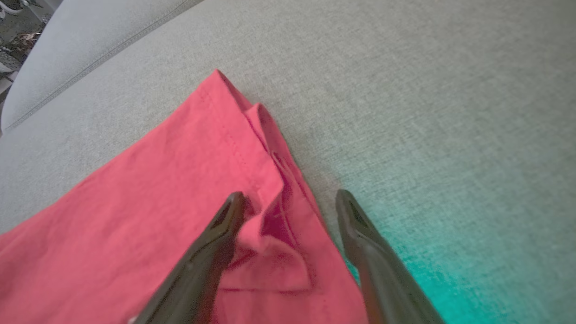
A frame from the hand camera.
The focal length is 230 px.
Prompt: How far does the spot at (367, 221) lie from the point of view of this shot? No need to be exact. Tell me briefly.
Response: The z-distance from the camera to the spot at (367, 221) is 83 mm.

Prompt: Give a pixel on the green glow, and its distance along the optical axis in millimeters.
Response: (454, 297), 75 mm

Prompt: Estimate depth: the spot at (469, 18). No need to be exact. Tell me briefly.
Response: The spot at (469, 18) is at a depth of 131 mm.

